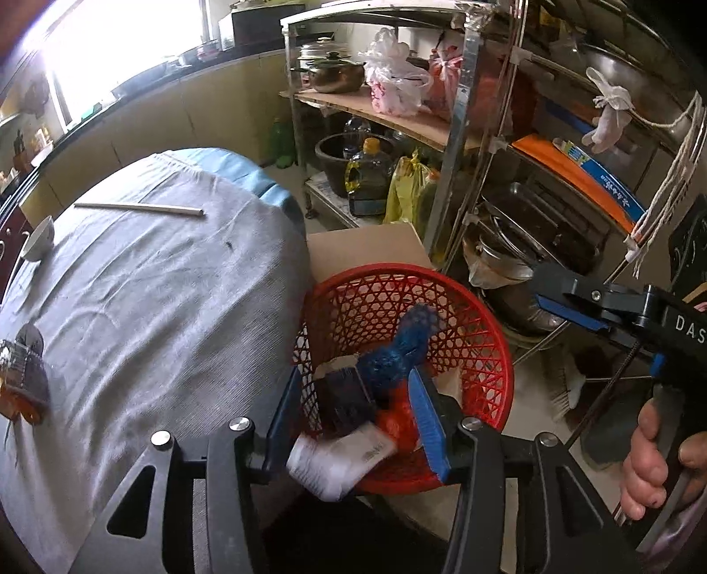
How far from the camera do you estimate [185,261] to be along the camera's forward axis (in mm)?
251

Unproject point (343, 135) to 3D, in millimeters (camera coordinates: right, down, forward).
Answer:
(-32, -602, 843)

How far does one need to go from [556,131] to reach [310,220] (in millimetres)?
1031

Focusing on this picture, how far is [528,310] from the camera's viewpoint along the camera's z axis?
0.627 meters

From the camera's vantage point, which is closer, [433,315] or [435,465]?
[435,465]

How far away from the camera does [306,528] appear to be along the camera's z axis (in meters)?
0.190

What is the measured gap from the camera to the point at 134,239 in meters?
0.277

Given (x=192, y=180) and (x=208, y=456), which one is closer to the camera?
(x=208, y=456)

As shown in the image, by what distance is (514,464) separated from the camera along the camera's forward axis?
5.9 cm

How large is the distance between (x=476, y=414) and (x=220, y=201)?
39.0 centimetres

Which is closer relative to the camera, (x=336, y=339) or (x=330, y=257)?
(x=336, y=339)

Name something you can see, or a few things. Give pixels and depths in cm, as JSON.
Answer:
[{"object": "broom", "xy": [566, 389], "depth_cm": 70.3}, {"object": "cardboard box", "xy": [367, 247], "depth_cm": 49.6}, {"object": "cloth-covered table", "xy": [155, 309], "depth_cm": 21.8}, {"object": "white stick", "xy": [142, 208], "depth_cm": 31.4}, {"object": "orange bag", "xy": [398, 424], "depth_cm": 27.7}, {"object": "dark box", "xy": [340, 398], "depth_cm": 26.8}]

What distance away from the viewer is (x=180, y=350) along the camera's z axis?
0.194 metres

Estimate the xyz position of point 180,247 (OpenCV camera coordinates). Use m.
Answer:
(-0.199, -0.064, 0.263)

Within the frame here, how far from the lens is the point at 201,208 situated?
0.299 meters

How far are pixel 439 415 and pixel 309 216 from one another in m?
1.212

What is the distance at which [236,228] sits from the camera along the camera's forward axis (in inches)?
10.30

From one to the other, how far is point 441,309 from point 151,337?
0.323m
